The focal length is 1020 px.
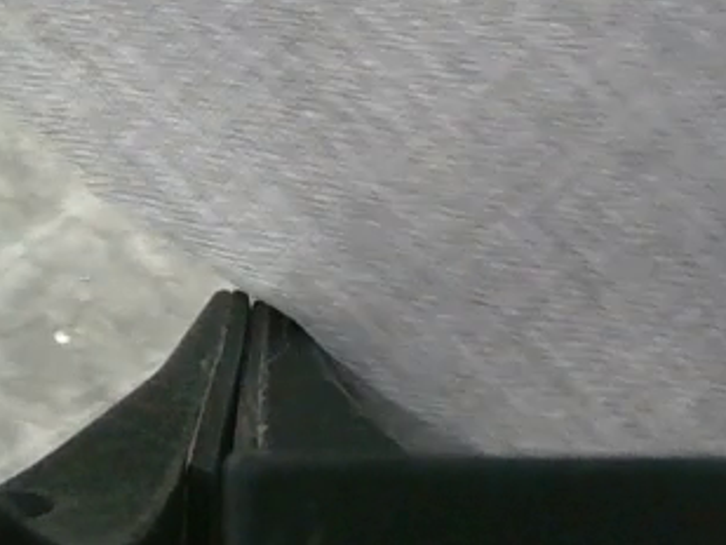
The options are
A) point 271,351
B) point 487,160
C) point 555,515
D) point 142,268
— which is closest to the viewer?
point 555,515

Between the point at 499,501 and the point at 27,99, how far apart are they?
13.3cm

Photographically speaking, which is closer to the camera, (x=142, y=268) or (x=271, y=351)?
(x=271, y=351)

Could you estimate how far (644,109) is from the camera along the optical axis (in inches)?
5.22

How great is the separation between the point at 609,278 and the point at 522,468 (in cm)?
10.8

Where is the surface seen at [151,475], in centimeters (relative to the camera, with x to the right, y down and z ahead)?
(-1.7, 1.6, 8.2)

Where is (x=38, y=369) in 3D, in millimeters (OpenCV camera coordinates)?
(-55, 16, 169)

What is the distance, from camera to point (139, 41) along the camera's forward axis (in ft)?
0.470

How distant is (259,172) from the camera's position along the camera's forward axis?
0.476 feet

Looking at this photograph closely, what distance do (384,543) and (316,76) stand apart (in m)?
0.113

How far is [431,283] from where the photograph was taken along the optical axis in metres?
0.145

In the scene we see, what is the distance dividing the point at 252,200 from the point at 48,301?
0.043 metres

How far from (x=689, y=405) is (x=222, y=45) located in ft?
0.265

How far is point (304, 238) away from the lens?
0.481ft

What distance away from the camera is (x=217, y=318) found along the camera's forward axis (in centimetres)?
13.1

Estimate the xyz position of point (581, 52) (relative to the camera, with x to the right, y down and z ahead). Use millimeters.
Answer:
(28, -28, 132)

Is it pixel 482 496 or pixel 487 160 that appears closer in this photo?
pixel 482 496

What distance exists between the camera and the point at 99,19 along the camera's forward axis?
0.144 meters

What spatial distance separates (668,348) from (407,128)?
0.150 feet

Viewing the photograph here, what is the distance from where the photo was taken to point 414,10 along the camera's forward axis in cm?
13.5

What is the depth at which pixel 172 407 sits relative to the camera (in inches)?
3.84

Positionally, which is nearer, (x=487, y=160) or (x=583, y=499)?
(x=583, y=499)

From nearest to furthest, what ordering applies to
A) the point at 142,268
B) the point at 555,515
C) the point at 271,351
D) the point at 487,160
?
the point at 555,515 → the point at 271,351 → the point at 487,160 → the point at 142,268
